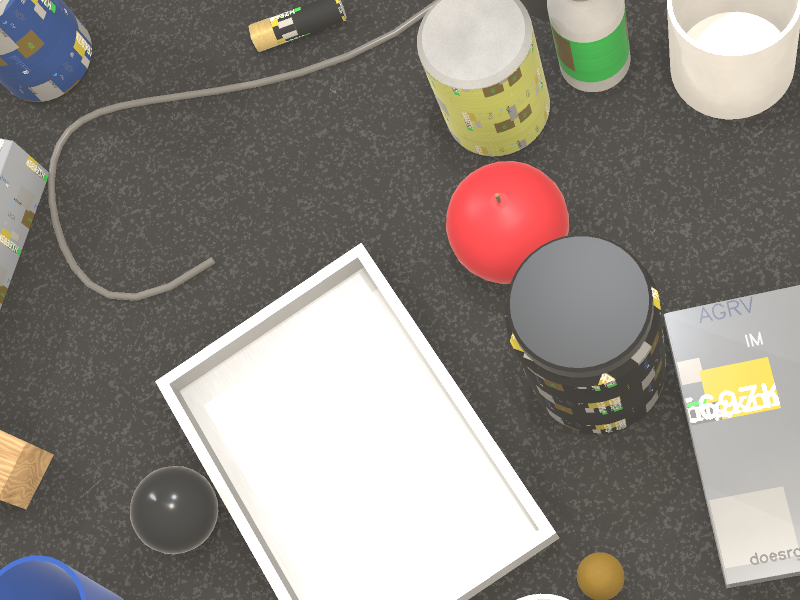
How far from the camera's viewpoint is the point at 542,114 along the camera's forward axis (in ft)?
3.009

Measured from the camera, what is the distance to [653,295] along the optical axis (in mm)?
752

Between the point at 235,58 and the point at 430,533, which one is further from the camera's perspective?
the point at 235,58

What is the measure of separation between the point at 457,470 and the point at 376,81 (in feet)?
0.966

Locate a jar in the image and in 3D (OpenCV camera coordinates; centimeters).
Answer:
[588,332], at (10.3, 1.8, 73.5)

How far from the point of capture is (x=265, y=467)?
89.9 centimetres

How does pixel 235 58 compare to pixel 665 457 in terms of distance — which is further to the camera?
pixel 235 58

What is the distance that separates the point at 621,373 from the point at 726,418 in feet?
0.386

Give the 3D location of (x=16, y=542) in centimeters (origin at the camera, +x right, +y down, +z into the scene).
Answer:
(-26.3, 16.7, 92.3)

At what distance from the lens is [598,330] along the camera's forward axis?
2.410ft

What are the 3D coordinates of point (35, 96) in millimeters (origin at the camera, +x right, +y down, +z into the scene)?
(-276, -154, 1018)

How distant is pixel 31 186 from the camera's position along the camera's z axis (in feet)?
3.250

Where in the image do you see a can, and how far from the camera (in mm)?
(485, 73), 836 mm

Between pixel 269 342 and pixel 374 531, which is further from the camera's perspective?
pixel 269 342

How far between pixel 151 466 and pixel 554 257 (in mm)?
335

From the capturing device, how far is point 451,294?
0.912 meters

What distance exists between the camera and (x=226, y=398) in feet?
3.019

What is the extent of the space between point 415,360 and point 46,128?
35.1cm

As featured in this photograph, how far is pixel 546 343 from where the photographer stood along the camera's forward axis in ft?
2.423
